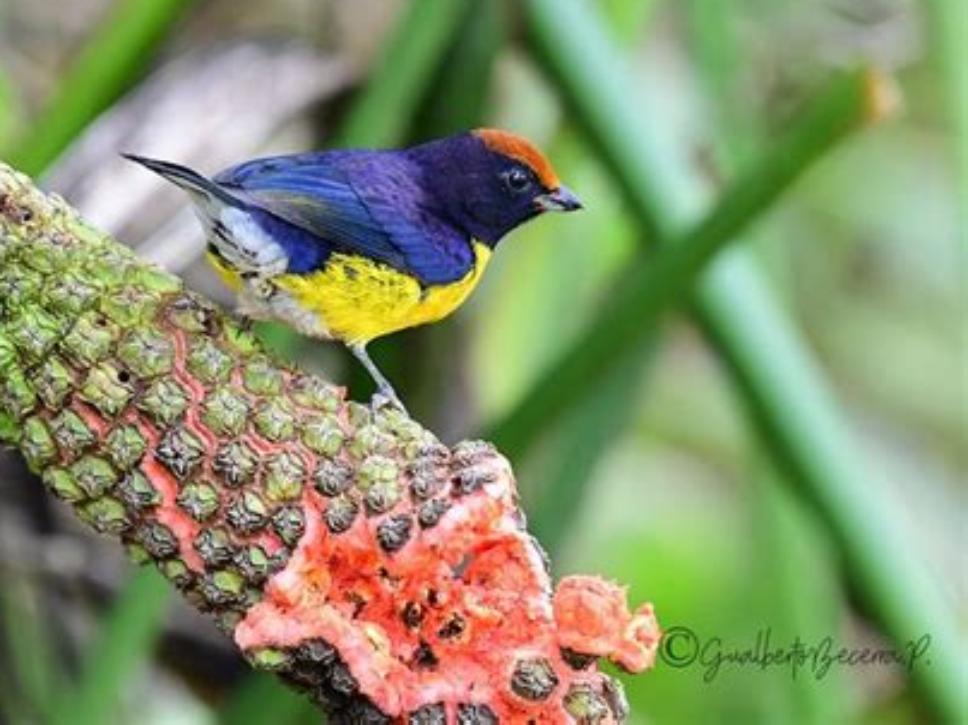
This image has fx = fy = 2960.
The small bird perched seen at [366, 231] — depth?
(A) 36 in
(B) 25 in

B

